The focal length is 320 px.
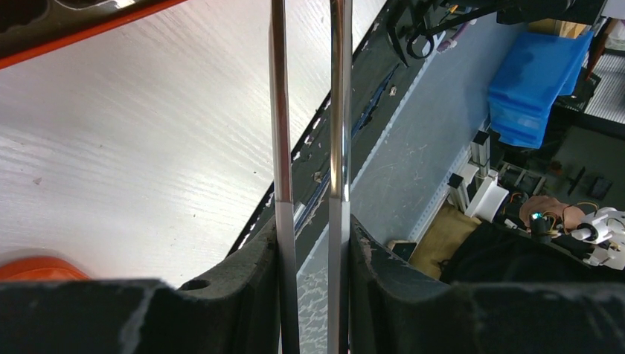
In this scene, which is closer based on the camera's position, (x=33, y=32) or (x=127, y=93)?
(x=33, y=32)

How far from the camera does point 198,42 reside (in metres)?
0.182

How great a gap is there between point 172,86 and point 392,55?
0.228m

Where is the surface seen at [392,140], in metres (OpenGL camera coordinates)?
(0.103, 0.047, -0.412)

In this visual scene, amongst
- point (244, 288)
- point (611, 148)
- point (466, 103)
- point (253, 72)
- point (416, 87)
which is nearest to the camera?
point (244, 288)

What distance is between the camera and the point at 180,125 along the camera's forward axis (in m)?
0.196

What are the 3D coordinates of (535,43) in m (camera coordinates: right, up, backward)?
(0.419, 0.251, -0.592)

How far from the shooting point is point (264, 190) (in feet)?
0.915

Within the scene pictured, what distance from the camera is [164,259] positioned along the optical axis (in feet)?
0.761

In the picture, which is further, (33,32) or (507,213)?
(507,213)

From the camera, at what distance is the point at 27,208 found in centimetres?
15.7

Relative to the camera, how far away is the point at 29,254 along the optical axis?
167mm

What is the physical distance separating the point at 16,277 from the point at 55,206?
0.039 m

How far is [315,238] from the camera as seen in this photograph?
37.4cm

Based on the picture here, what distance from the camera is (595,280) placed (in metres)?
0.792

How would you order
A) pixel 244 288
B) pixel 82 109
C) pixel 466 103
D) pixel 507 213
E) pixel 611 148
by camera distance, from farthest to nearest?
1. pixel 611 148
2. pixel 507 213
3. pixel 466 103
4. pixel 82 109
5. pixel 244 288

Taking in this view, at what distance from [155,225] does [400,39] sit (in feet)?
0.893

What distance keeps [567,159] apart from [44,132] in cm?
467.8

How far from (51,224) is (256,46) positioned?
0.154m

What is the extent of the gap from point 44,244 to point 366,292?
0.593 feet

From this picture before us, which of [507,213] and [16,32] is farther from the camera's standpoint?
[507,213]

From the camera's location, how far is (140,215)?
0.665 ft

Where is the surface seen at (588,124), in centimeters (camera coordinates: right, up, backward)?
(300.0, 56.9, -340.5)
